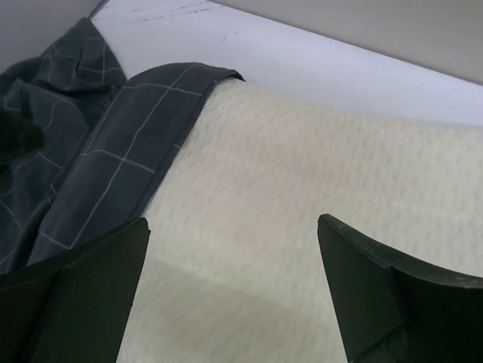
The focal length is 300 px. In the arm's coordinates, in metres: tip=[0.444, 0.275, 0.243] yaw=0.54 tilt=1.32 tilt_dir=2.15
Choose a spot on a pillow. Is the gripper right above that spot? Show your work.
Pillow: at (302, 197)
Going straight down, the gripper lands at: (262, 265)
Error right in the image ≈ 0.038 m
Error up in the image ≈ 0.058 m
Image right, in the arm's axes = (cos(yaw), sin(yaw)) = (cos(0.54), sin(0.54)) = (0.858, 0.514)
Image up, in the arm's axes = (-sin(yaw), cos(yaw)) = (-0.514, 0.858)
Move = error right * image right + error up * image up = 0.038 * (0.858, 0.514) + 0.058 * (-0.514, 0.858) = (0.003, 0.069) m
Goal = tip + move = (0.444, 0.275) + (0.003, 0.069) = (0.447, 0.344) m
Distance to move = sqrt(0.003^2 + 0.069^2) = 0.069 m
Lined up (within 0.02 m)? 0.069 >= 0.02, so no
